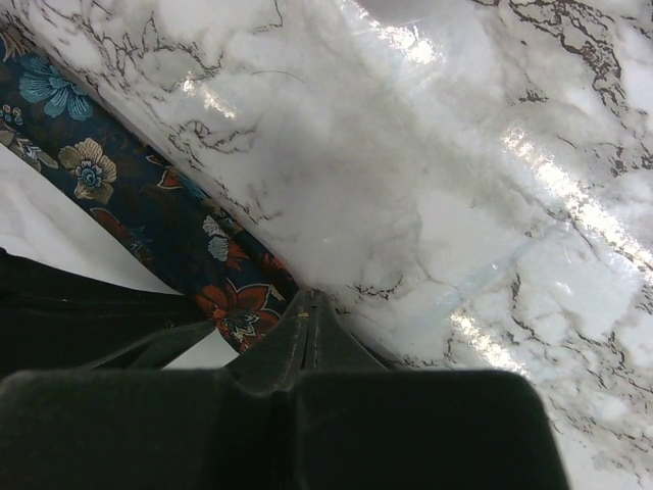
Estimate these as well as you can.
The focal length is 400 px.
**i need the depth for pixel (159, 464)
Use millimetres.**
29mm.

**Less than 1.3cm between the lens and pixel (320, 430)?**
No.

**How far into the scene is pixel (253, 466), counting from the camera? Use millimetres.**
50mm.

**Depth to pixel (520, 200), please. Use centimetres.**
13.3cm.

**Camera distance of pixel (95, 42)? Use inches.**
5.8in.

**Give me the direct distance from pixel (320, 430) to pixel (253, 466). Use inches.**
1.0in.

